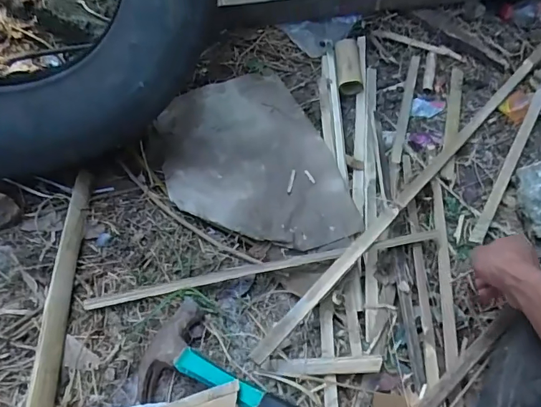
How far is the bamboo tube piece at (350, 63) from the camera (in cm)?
82.0
